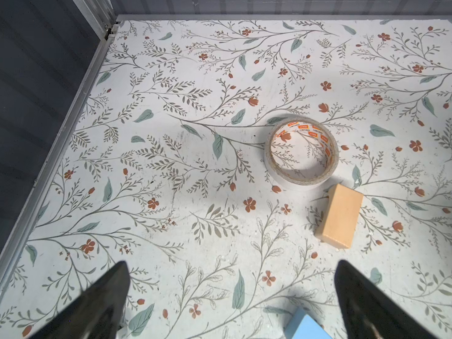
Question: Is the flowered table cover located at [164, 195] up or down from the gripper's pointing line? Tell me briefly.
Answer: Move the gripper down.

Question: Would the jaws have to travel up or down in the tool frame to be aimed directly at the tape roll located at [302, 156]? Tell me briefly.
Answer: You'd move down.

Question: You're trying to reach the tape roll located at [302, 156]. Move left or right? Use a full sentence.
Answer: Horizontally, the tape roll located at [302, 156] is offset from the gripper to the right.

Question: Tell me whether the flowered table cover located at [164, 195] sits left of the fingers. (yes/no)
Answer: yes

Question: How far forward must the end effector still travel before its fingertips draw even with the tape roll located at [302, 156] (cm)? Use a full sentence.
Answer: Only counting the approach direction, the tape roll located at [302, 156] is forward of the fingertip plane by 19 cm.

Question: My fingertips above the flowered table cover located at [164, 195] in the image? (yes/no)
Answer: No.

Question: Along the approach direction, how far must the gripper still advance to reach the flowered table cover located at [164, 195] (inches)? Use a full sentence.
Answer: Only counting the approach direction, the flowered table cover located at [164, 195] is forward of the fingertip plane by 7 in.

